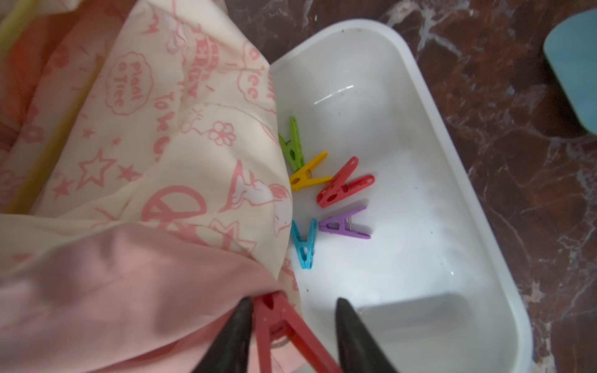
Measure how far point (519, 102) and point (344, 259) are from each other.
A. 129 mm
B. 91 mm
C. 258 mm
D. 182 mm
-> D
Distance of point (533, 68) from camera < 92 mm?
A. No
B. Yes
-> A
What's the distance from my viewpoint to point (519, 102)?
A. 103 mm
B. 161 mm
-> B
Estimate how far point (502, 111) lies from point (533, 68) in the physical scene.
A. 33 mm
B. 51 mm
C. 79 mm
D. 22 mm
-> A
